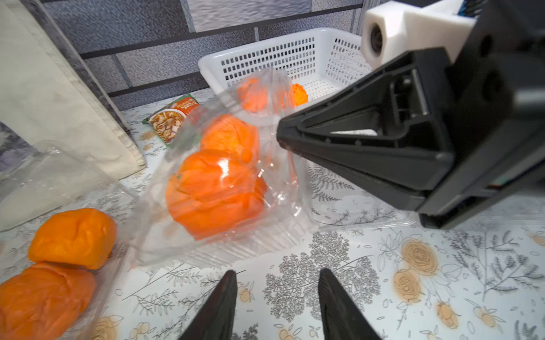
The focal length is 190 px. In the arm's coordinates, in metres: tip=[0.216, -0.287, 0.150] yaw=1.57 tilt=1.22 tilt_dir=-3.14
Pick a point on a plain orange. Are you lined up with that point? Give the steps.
Plain orange: pixel (76, 236)
Going straight down, the gripper lands at: (278, 319)
Error right in the picture ≈ -0.204 m
Error up in the picture ≈ 0.058 m
Picture right, in the arm's axes = (cos(yaw), sin(yaw)) = (cos(1.57), sin(1.57)) = (0.001, 1.000)
Picture up, in the arm's axes = (-sin(yaw), cos(yaw)) = (-1.000, 0.001)
Move = error right * picture right + error up * picture up = -0.204 * (0.001, 1.000) + 0.058 * (-1.000, 0.001) = (-0.058, -0.204) m
Goal = tip + move = (0.216, -0.287) + (-0.058, -0.204) = (0.158, -0.491) m
Length of the move = sqrt((-0.058)^2 + (-0.204)^2) = 0.212 m
Lined up (within 0.02 m)? 0.212 >= 0.02, so no
